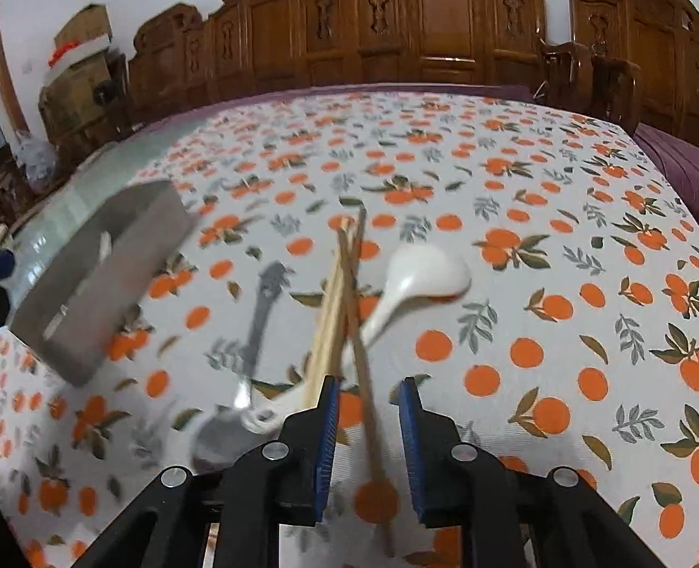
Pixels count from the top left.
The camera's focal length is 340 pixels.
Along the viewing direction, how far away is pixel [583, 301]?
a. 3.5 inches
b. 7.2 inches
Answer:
b.
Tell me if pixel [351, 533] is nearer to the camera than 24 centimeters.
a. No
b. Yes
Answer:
b.
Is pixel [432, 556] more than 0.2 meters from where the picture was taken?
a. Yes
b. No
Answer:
b.
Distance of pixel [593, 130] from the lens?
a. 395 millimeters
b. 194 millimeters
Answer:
a.
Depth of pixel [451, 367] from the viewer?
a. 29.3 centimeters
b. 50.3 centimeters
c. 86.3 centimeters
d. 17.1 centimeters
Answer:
d.
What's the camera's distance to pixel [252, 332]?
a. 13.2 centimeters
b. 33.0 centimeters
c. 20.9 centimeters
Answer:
c.
